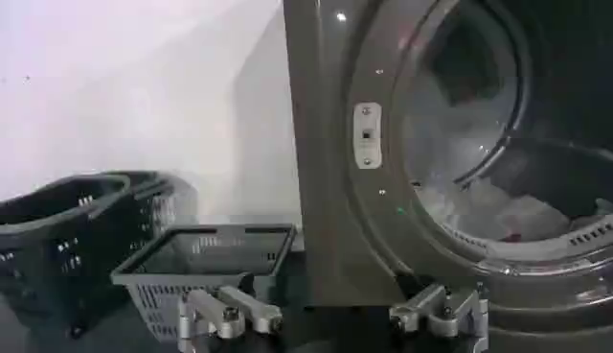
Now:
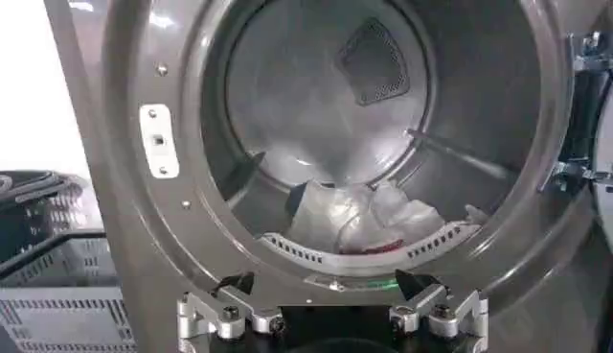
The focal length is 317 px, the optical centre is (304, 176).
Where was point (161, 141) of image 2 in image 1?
[368, 135]
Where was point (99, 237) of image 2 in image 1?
[202, 232]
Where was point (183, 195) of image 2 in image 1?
[381, 184]
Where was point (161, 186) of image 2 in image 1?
[363, 176]
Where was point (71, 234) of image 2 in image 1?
[179, 229]
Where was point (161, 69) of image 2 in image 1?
[378, 72]
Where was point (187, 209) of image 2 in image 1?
[383, 197]
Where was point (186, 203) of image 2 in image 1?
[382, 192]
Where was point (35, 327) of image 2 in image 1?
[164, 311]
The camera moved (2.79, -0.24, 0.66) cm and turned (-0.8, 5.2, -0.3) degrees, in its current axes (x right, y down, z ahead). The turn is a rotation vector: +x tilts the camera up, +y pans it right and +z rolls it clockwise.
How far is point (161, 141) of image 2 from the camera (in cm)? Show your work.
Same point in image 1: (368, 135)
Lens distortion: small
Without the rotation = (368, 135) rotated by (0.8, -5.2, 0.3) degrees = (339, 131)
Shift in x = 339 - 161 = 178 px
Pixels from centre = 339 - 304 = 35 px
Depth = (focal length * move right - pixels from centre * move ahead) / shift = (317 * 2.79 - 35 * 0.66) / 178 = (884.43 - 23.1) / 178 = 861.33 / 178 = 4.8 cm
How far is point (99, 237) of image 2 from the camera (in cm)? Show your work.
Same point in image 1: (202, 232)
Lens distortion: small
Without the rotation = (202, 232) rotated by (0.8, -5.2, 0.3) degrees = (169, 229)
Shift in x = 169 - 99 = 70 px
Pixels from centre = 169 - 304 = -135 px
Depth = (focal length * move right - pixels from centre * move ahead) / shift = (317 * 2.79 - (-135) * 0.66) / 70 = (884.43 - (-89.1)) / 70 = 973.53 / 70 = 13.9 cm
